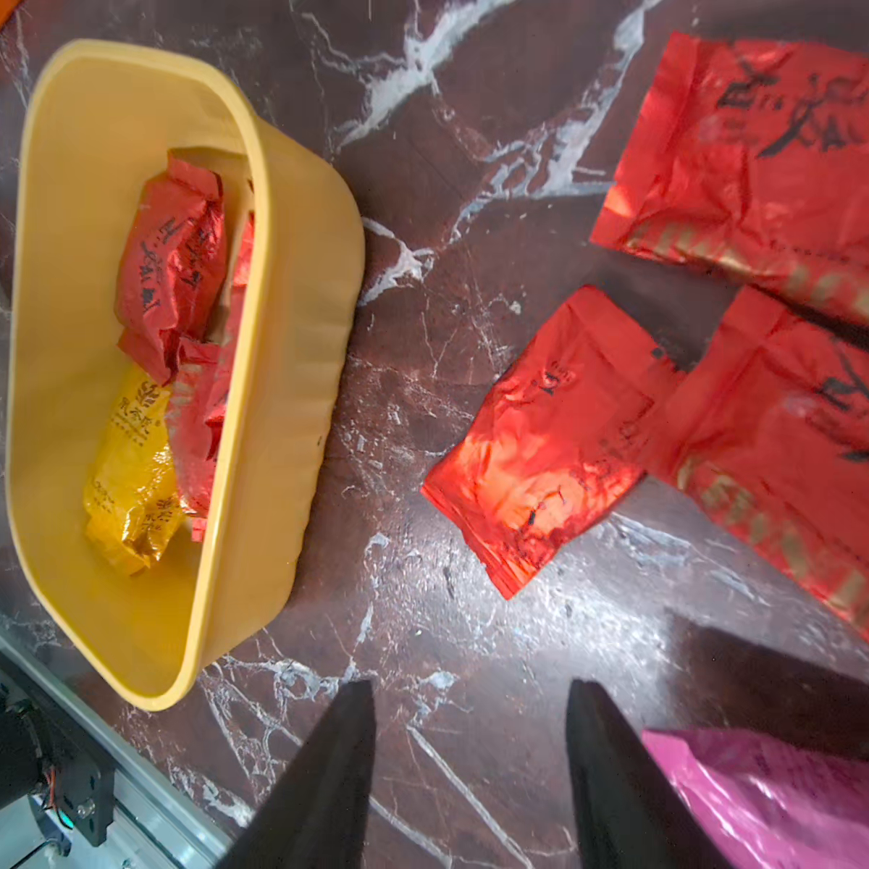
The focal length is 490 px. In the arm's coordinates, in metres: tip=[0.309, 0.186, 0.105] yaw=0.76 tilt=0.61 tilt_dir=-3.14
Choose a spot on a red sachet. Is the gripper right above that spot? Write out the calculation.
Red sachet: at (540, 468)
Going straight down, the gripper lands at: (588, 559)
Gap right in the picture ≈ -0.010 m
Gap up in the picture ≈ 0.034 m
Picture right, in the arm's axes = (cos(yaw), sin(yaw)) = (cos(0.76), sin(0.76)) = (0.725, 0.689)
Picture up, in the arm's axes = (-sin(yaw), cos(yaw)) = (-0.689, 0.725)
Move = gap right × picture right + gap up × picture up = -0.010 × (0.725, 0.689) + 0.034 × (-0.689, 0.725) = (-0.031, 0.018) m
Target = tip + move = (0.309, 0.186) + (-0.031, 0.018) = (0.278, 0.204) m
Length of the move = √((-0.031)² + 0.018²) = 0.036 m
Lined up (within 0.02 m)? 0.036 ≥ 0.02, so no
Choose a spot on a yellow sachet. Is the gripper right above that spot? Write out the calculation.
Yellow sachet: at (129, 490)
Going straight down, the gripper lands at: (588, 559)
Gap right in the picture ≈ -0.222 m
Gap up in the picture ≈ 0.011 m
Picture right, in the arm's axes = (cos(yaw), sin(yaw)) = (cos(0.76), sin(0.76)) = (0.725, 0.689)
Picture up, in the arm's axes = (-sin(yaw), cos(yaw)) = (-0.689, 0.725)
Move = gap right × picture right + gap up × picture up = -0.222 × (0.725, 0.689) + 0.011 × (-0.689, 0.725) = (-0.169, -0.145) m
Target = tip + move = (0.309, 0.186) + (-0.169, -0.145) = (0.140, 0.041) m
Length of the move = √((-0.169)² + (-0.145)²) = 0.223 m
Lined up (within 0.02 m)? 0.223 ≥ 0.02, so no
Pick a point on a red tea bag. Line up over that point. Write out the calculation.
Red tea bag: at (173, 255)
Going straight down, the gripper lands at: (588, 559)
Gap right in the picture ≈ -0.185 m
Gap up in the picture ≈ 0.115 m
Picture right, in the arm's axes = (cos(yaw), sin(yaw)) = (cos(0.76), sin(0.76)) = (0.725, 0.689)
Picture up, in the arm's axes = (-sin(yaw), cos(yaw)) = (-0.689, 0.725)
Move = gap right × picture right + gap up × picture up = -0.185 × (0.725, 0.689) + 0.115 × (-0.689, 0.725) = (-0.213, -0.044) m
Target = tip + move = (0.309, 0.186) + (-0.213, -0.044) = (0.096, 0.142) m
Length of the move = √((-0.213)² + (-0.044)²) = 0.217 m
Lined up already (within 0.02 m)? 0.217 ≥ 0.02, so no
